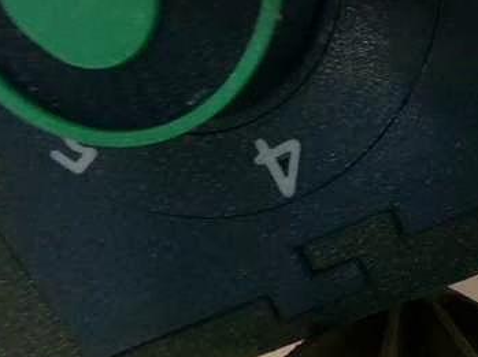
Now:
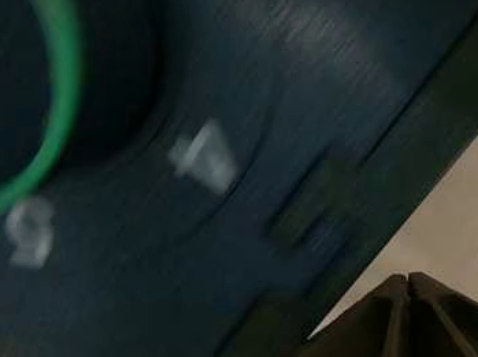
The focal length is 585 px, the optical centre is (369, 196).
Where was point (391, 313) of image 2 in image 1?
on the gripper
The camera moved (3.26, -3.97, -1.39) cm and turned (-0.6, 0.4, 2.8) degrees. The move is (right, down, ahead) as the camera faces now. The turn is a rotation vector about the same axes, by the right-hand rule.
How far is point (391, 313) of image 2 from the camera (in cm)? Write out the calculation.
In image 1: it moves with the camera, so can't triangulate
Depth ≈ 11.0 cm
